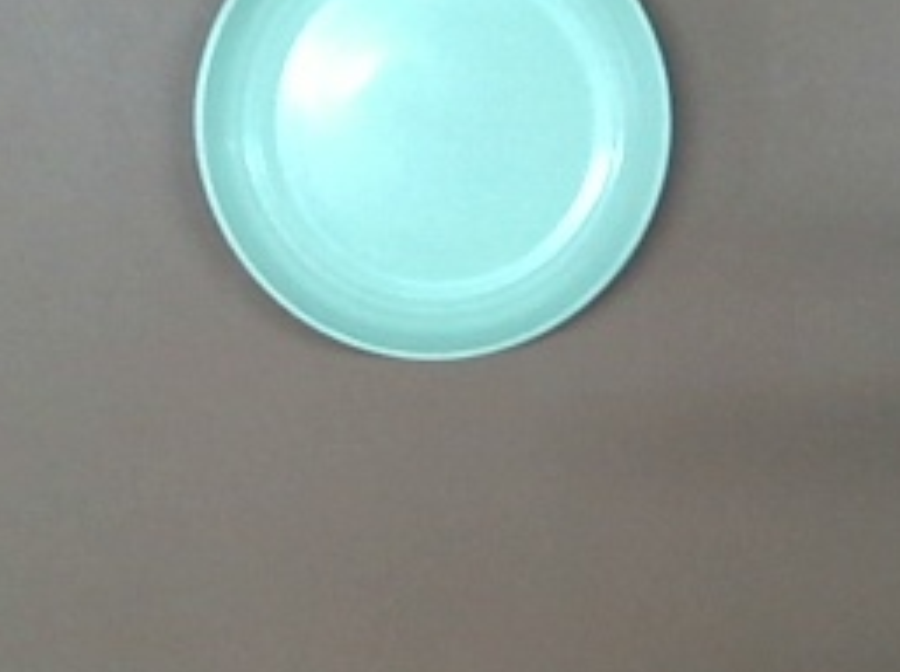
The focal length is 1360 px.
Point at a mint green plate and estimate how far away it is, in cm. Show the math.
Pixel: (428, 120)
Edge pixels: (194, 120), (670, 120)
Size in the image = 670 - 194 = 476 px
Real size ≈ 20.1 cm
Depth = focal length * real size / size in the image = 1360 * 20.1 / 476 = 57.4 cm
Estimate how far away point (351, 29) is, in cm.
58.5
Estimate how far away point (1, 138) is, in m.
0.60
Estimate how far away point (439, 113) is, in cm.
59.0
